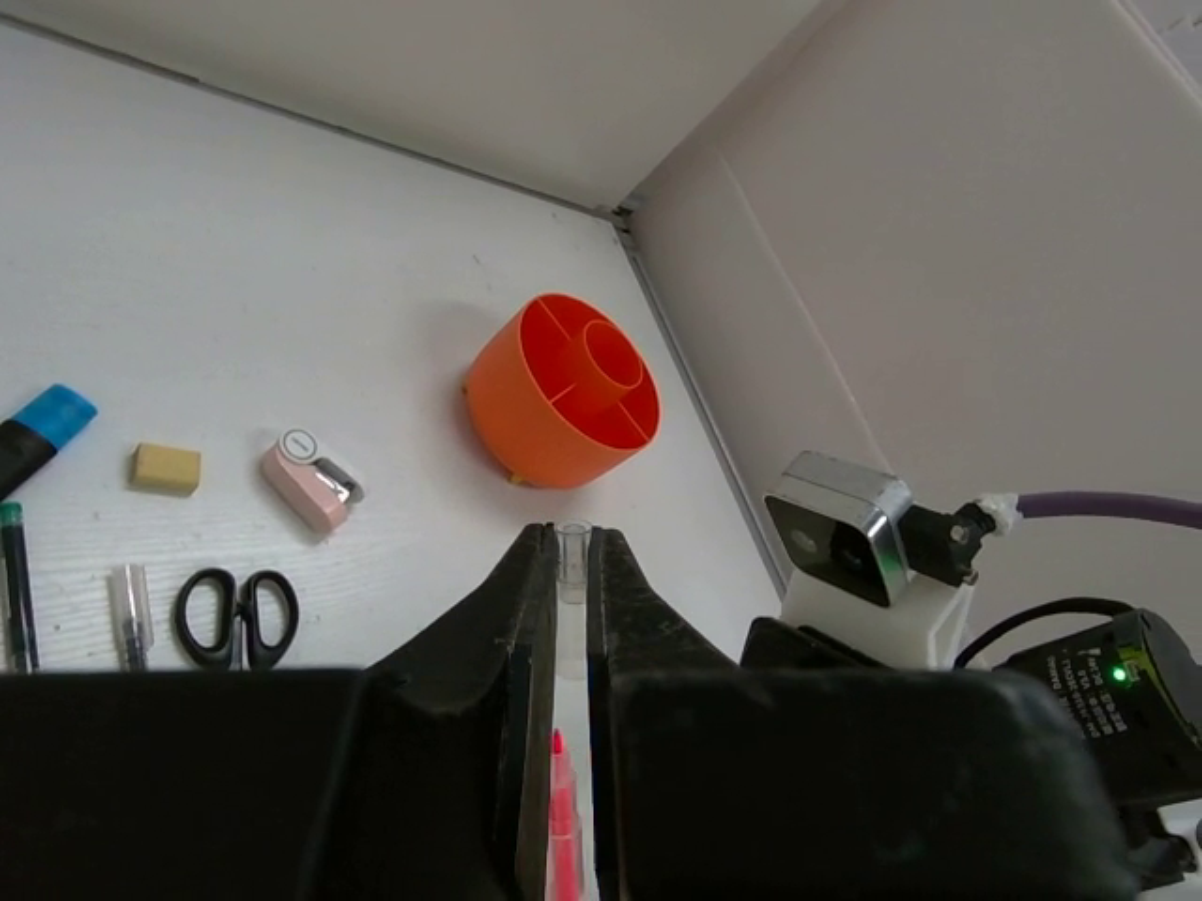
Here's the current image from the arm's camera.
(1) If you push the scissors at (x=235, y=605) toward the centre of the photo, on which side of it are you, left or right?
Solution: left
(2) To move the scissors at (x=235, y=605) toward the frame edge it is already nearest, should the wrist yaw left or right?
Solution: right
